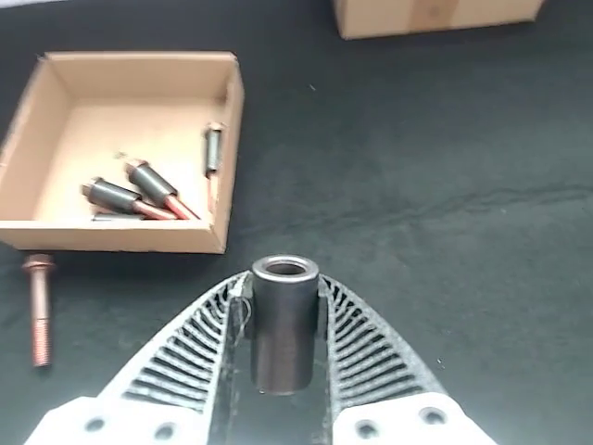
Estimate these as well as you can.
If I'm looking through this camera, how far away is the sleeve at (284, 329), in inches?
4.7 inches
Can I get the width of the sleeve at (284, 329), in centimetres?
1.9 centimetres
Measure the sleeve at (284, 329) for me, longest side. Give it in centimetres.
4.2 centimetres
